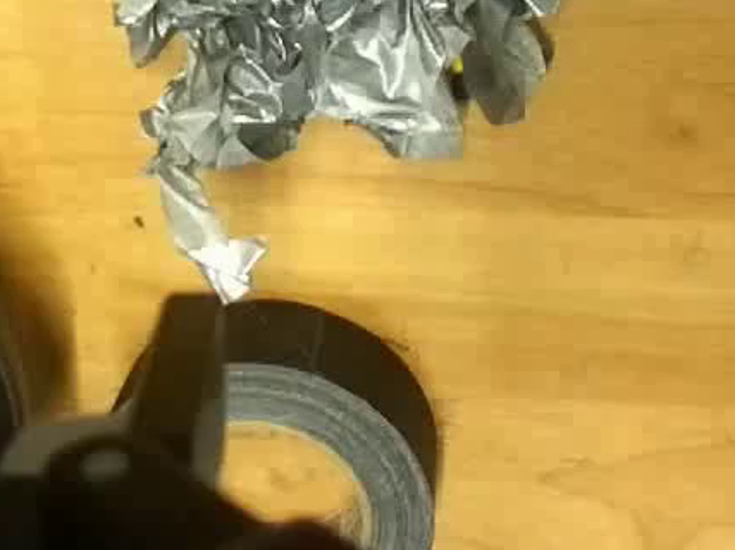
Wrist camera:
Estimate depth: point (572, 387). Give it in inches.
19.1
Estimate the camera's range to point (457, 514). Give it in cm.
51.4
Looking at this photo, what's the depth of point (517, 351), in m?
0.479
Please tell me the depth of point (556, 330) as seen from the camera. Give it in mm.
474
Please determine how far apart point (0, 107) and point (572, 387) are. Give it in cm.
23.6
